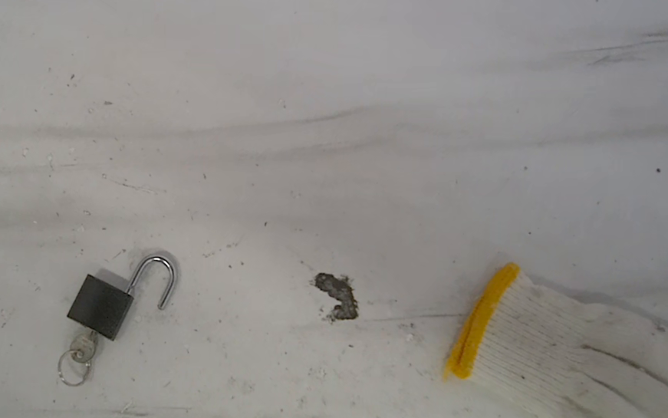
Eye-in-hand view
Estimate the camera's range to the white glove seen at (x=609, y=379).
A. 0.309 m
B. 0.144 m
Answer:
A. 0.309 m
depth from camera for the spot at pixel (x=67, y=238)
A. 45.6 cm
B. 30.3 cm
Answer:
B. 30.3 cm
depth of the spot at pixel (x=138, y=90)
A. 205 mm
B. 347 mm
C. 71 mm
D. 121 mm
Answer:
B. 347 mm
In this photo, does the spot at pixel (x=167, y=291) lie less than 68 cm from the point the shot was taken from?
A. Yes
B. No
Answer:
A. Yes
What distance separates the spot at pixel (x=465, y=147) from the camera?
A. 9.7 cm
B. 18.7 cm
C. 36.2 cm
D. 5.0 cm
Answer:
C. 36.2 cm
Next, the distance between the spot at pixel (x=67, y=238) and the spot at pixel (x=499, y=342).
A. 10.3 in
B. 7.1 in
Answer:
A. 10.3 in
